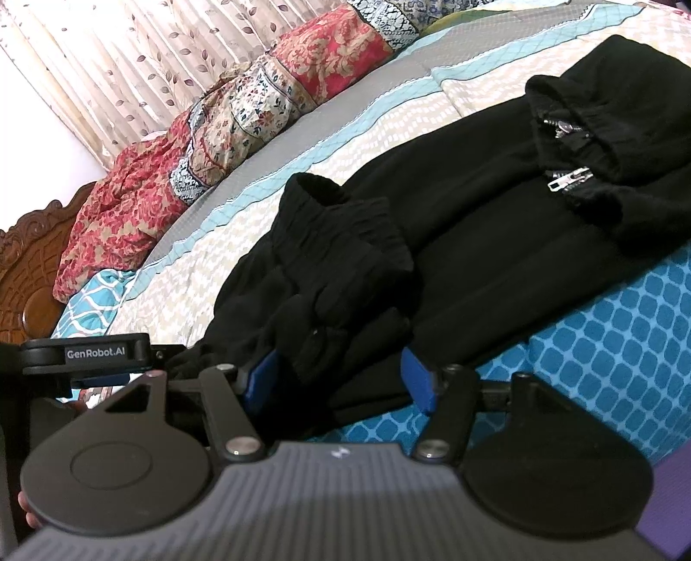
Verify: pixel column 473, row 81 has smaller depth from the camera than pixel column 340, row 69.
yep
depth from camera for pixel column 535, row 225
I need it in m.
around 0.149 metres
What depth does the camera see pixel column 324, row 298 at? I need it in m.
around 0.149 metres
